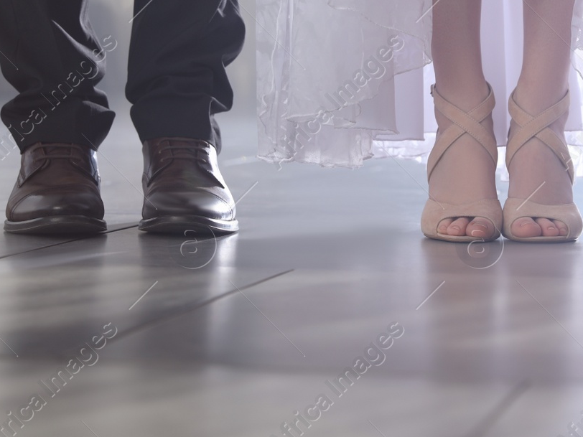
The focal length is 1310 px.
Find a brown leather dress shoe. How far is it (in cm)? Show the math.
Position in the image: (57, 191)
Edge pixels: (6, 231), (96, 161)
Size in the image = sqrt((96 - 6)**2 + (231 - 161)**2) = 114 px
Actual size ~ 12.0 cm
Depth = focal length * actual size / size in the image = 1310 * 12.0 / 114 = 137.9 cm
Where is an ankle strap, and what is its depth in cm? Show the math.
Position in the image: (538, 131)
Edge pixels: (507, 105), (574, 163)
Size in the image = sqrt((574 - 507)**2 + (163 - 105)**2) = 89 px
Actual size ~ 9.4 cm
Depth = focal length * actual size / size in the image = 1310 * 9.4 / 89 = 138.4 cm
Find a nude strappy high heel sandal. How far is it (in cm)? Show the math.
Position in the image: (437, 153)
Edge pixels: (458, 241), (488, 86)
Size in the image = sqrt((488 - 458)**2 + (241 - 86)**2) = 158 px
Actual size ~ 16.8 cm
Depth = focal length * actual size / size in the image = 1310 * 16.8 / 158 = 139.3 cm
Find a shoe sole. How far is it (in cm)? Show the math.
Position in the image: (58, 226)
Edge pixels: (6, 226), (108, 226)
Size in the image = 108 - 6 = 102 px
Actual size ~ 10.6 cm
Depth = focal length * actual size / size in the image = 1310 * 10.6 / 102 = 136.1 cm
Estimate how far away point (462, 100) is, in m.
1.402
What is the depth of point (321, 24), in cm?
138.8
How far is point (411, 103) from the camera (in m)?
1.583
